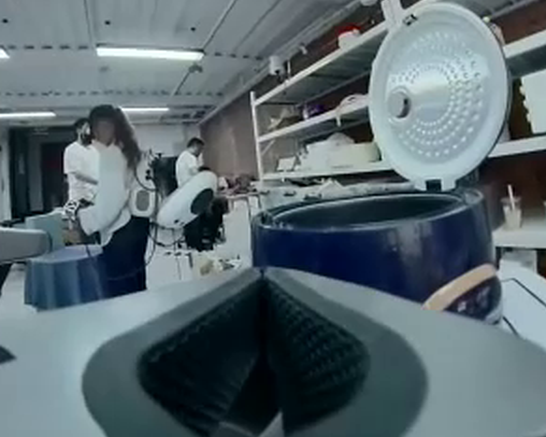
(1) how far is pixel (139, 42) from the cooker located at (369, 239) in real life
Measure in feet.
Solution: The Euclidean distance from the cooker located at (369, 239) to pixel (139, 42) measures 12.5 ft.
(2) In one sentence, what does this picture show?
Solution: It shows a gripper's view of an open rice cooker in a workshop-like room with people and shelves behind it.
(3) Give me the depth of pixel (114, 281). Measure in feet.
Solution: In camera coordinates, pixel (114, 281) has a depth of 4.8 ft.
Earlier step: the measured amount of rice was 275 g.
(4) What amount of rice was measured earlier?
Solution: 275 g
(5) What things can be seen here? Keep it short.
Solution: Rice cooker, gripper fingers, shelves, people, robotic equipment, ceiling lights, cup with straw
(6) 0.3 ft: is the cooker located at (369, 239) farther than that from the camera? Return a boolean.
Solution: true
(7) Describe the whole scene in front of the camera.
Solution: A dark blue rice cooker with its lid open stands just beyond the gripper's dark, textured fingers. Shelves holding various items line the wall on the right, and a few people in white tops are in the background on the left. The room has a pale ceiling with bright strip lights.
